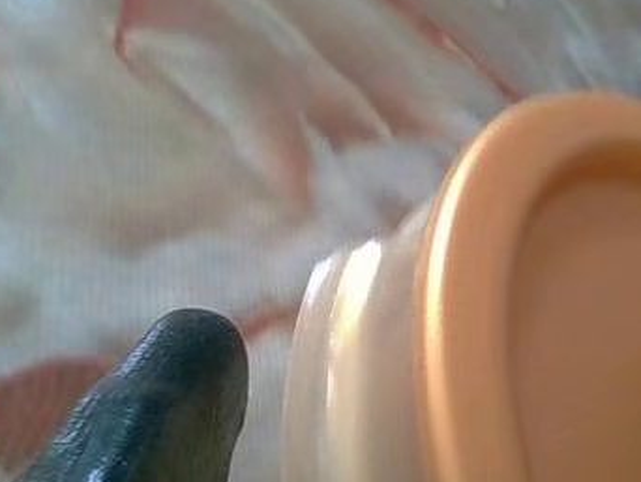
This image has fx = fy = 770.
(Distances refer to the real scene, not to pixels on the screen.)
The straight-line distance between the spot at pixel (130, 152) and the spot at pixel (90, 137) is 0.6cm.
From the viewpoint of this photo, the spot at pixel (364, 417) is 7.7cm away.
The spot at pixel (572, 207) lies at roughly 10.3cm from the camera.
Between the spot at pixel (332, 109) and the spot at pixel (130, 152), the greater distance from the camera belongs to the spot at pixel (332, 109).
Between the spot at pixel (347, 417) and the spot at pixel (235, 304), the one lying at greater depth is the spot at pixel (235, 304).
